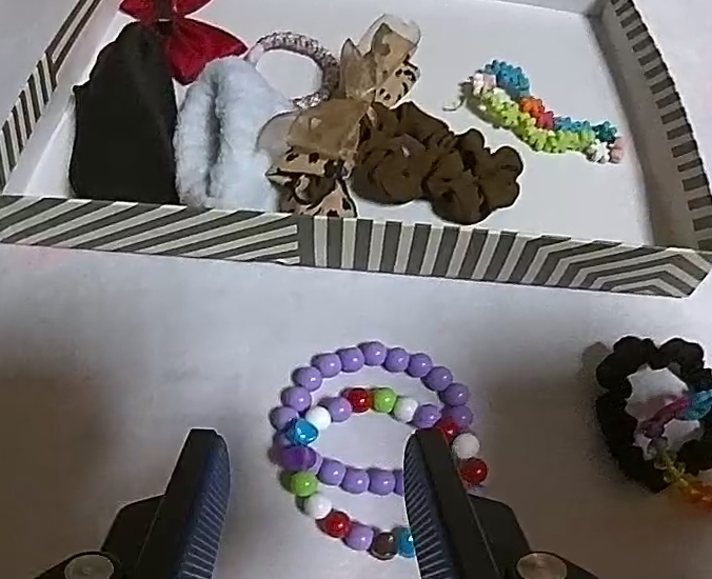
Prompt: Quick one: depth of the spot at pixel x=554, y=287 (centimeters)? Roughly is fine.
Response: 27

Prompt: nearer the camera? the spot at pixel x=657, y=157 or the spot at pixel x=125, y=444
Response: spot at pixel x=125, y=444

Prompt: distance the spot at pixel x=630, y=72 and the spot at pixel x=657, y=157
Measure in centimeters. Roughly is fine.
Response: 7

Prompt: How much distance lies between the spot at pixel x=554, y=287 and the spot at pixel x=581, y=45, point to point (centimeters)? Roughly is fine.
Response: 19

